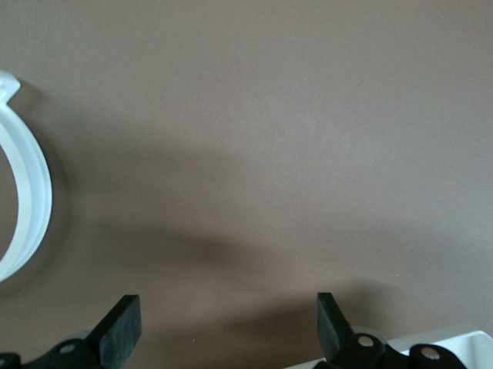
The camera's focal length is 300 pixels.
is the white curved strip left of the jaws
yes

